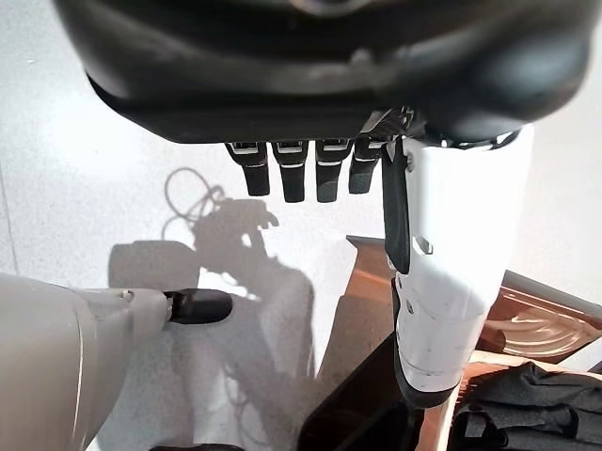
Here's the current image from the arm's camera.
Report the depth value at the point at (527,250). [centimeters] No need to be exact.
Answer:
Depth: 85 cm.
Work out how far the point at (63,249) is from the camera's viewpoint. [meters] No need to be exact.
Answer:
It's 0.55 m away.
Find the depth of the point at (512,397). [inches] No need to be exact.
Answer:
Approximately 14 in.
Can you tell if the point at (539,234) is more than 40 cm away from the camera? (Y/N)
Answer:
Y
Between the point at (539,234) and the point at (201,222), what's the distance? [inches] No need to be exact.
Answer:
~36 in
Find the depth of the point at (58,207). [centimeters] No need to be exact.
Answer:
It's roughly 56 cm from the lens.
